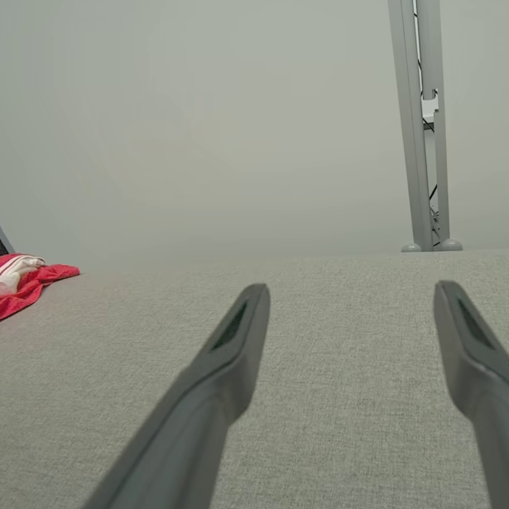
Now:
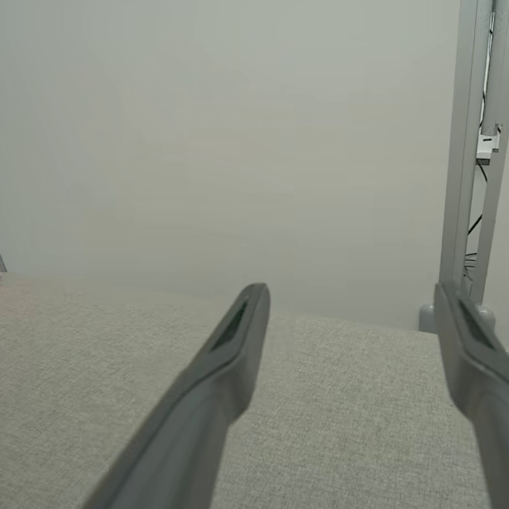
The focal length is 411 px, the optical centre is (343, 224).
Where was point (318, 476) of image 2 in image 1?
[333, 315]
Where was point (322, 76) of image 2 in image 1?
[289, 72]
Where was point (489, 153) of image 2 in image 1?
[432, 115]
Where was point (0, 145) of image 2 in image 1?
[19, 176]
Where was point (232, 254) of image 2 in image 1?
[240, 233]
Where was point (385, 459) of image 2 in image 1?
[372, 302]
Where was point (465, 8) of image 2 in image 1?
[392, 1]
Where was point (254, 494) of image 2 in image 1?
[297, 329]
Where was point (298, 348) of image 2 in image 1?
[308, 265]
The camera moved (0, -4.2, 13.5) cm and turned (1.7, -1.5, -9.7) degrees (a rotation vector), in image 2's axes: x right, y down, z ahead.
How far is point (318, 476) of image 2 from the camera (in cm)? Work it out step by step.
Same point in image 1: (333, 315)
Lens distortion: small
Corrected for the turn = (333, 315) rotated by (-1.7, 1.5, 9.7) degrees = (327, 326)
Shift in y = 326 - 476 = -150 px
Pixels from centre = 326 - 224 = 102 px
Depth = (focal length · move down - pixels from centre · move ahead) / shift = (411 · (-4.2) - 102 · 13.5) / (-150) = (-1726.2 - 1377) / (-150) = -3103.2 / (-150) = 20.7 cm
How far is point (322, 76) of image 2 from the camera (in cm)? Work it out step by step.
Same point in image 1: (289, 72)
Lens distortion: small
Corrected for the turn = (289, 72) rotated by (-1.7, 1.5, 9.7) degrees = (325, 80)
Shift in y = 80 - 76 = 4 px, too small to triangulate
Depth ≈ 54.4 cm
